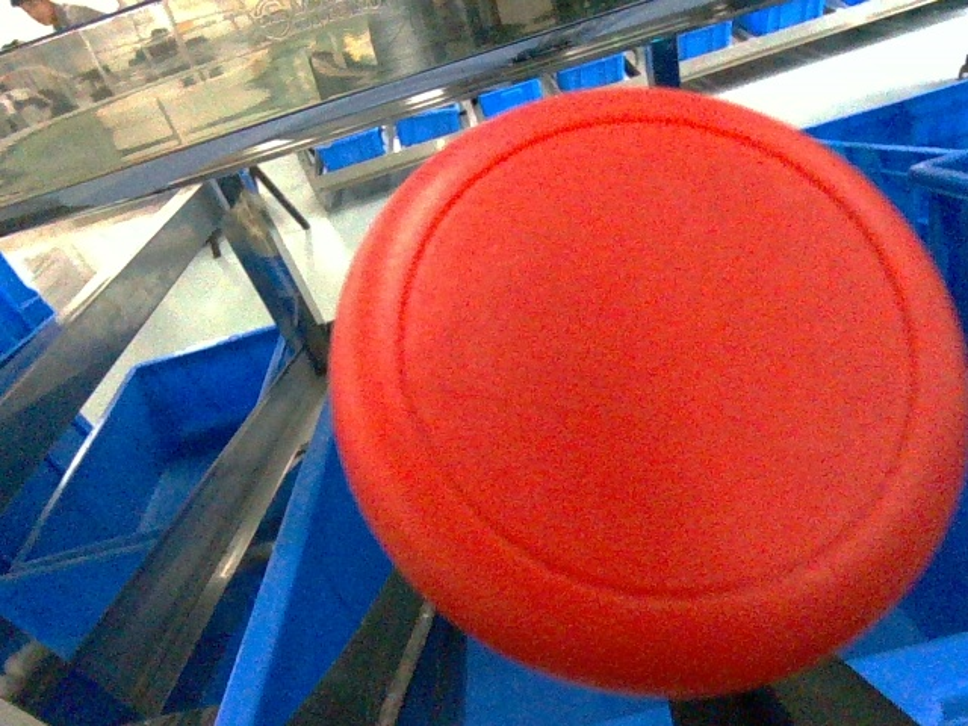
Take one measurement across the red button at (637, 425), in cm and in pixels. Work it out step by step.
Actual size ≈ 6.6 cm
Endpoints: (545, 670), (756, 113)
Size in pixels = √((756 − 545)² + (670 − 113)²) = 596 px
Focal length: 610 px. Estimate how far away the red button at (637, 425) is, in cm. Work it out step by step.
Distance = focal length × actual size ÷ size in pixels = 610 × 6.6 ÷ 596 = 6.8 cm
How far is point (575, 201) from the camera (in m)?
0.070
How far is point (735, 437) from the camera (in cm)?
6.5
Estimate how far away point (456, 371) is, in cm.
6.7
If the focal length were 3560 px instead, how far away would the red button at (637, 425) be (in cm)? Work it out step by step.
Distance = focal length × actual size ÷ size in pixels = 3560 × 6.6 ÷ 596 = 39.4 cm
